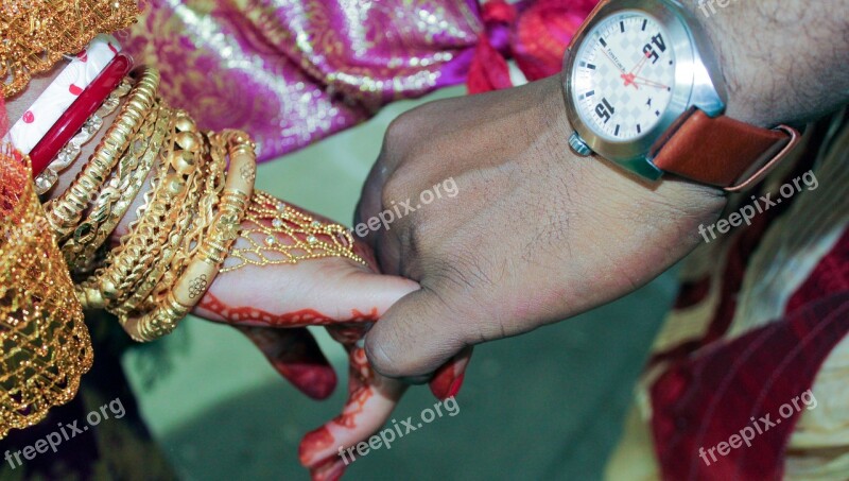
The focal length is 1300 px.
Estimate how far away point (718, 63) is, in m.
0.359
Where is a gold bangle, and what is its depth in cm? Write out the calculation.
Position in the image: (208, 247)
Edges: (153, 339), (253, 145)
Size in the image = √((253 - 153)² + (339 - 145)²) = 218 px
Real size ≈ 6.9 cm
Depth = focal length · real size / size in the image = 1300 · 6.9 / 218 = 41.1 cm
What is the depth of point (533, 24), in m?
0.514
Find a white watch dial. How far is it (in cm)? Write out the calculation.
Position in the image: (623, 75)
Edges: (611, 140), (636, 11)
Size in the image = √((636 - 611)² + (140 - 11)²) = 131 px
Real size ≈ 3.8 cm
Depth = focal length · real size / size in the image = 1300 · 3.8 / 131 = 37.7 cm
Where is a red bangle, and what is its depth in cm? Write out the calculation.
Position in the image: (80, 113)
Edges: (33, 177), (128, 55)
Size in the image = √((128 - 33)² + (177 - 55)²) = 155 px
Real size ≈ 4.5 cm
Depth = focal length · real size / size in the image = 1300 · 4.5 / 155 = 37.7 cm
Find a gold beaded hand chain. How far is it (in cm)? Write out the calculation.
Position in the image: (287, 236)
Edges: (241, 233), (352, 241)
Size in the image = √((352 - 241)² + (241 - 233)²) = 111 px
Real size ≈ 3.7 cm
Depth = focal length · real size / size in the image = 1300 · 3.7 / 111 = 43.3 cm
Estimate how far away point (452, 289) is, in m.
0.403
